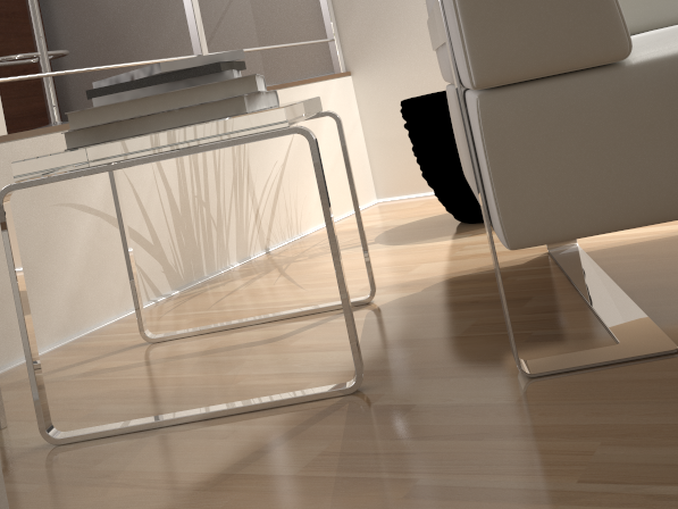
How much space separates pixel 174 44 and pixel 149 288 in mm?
1532

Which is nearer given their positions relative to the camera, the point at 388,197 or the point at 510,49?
the point at 510,49

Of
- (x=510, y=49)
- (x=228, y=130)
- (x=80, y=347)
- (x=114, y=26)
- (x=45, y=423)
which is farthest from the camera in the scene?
(x=114, y=26)

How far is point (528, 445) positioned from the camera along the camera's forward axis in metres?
1.13

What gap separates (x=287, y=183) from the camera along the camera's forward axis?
2934 mm

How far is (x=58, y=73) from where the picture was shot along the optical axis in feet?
7.22

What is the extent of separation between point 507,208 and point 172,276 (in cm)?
144

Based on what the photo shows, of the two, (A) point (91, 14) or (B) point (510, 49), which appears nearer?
(B) point (510, 49)

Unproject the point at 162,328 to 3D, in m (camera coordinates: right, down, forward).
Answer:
(-0.36, 0.15, 2.09)

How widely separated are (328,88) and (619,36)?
6.98 ft

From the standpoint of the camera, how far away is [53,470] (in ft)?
4.46

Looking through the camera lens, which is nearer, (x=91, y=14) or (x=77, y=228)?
(x=77, y=228)

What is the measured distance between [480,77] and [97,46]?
2.99m

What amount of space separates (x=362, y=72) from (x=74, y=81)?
1.31 meters

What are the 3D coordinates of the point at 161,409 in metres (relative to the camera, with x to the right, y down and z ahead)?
(-0.26, 0.22, 1.53)

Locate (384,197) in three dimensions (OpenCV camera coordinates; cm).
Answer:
(15, -19, 338)

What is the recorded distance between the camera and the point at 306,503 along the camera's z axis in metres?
1.10

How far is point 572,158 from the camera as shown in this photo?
1138mm

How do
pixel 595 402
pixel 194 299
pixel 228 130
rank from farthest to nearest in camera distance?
pixel 194 299
pixel 228 130
pixel 595 402

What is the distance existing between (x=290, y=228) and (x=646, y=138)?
6.11ft

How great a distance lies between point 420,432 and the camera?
1.23m

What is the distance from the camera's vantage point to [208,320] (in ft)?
6.81

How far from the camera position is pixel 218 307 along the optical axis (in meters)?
2.19
